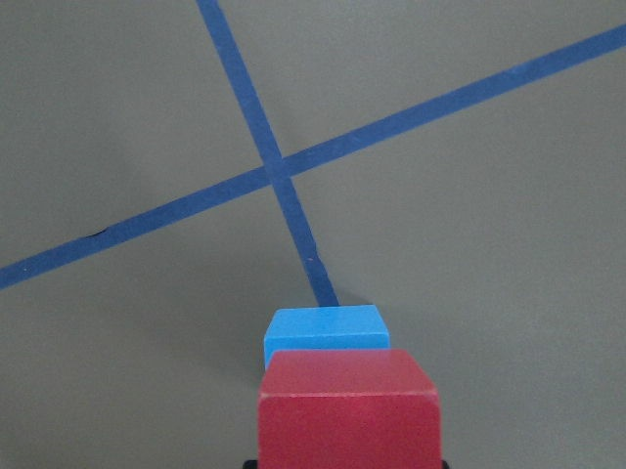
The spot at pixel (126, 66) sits 220 millimeters from the camera.
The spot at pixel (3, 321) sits 230 millimeters from the camera.
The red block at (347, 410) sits 127 millimeters from the camera.
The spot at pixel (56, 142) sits 224 millimeters from the camera.
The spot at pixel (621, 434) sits 230 millimeters from the camera.
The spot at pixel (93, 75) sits 221 millimeters from the camera.
